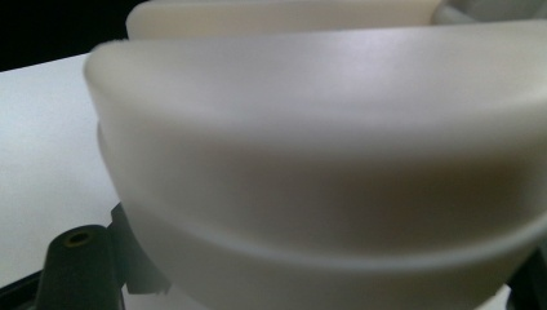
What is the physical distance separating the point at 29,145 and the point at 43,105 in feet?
0.234

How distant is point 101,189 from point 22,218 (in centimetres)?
4.1

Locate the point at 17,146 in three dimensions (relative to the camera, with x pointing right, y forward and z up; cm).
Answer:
(-19.5, 21.3, 0.6)

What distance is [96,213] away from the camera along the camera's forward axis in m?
0.163

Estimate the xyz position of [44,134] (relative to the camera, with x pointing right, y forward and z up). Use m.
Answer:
(-0.186, 0.226, 0.016)

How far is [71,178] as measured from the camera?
0.186m

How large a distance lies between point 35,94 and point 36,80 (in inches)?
1.58

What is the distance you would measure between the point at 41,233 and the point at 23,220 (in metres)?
0.018

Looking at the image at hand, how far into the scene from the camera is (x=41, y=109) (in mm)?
259

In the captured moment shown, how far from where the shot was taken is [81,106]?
26.5cm

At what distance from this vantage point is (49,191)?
17.6 cm

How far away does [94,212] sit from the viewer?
0.164 m

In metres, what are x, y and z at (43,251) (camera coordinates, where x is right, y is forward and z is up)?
(-0.118, 0.143, -0.050)

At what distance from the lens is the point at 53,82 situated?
308mm

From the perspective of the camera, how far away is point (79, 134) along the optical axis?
22.8 cm

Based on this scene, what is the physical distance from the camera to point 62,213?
6.41 inches
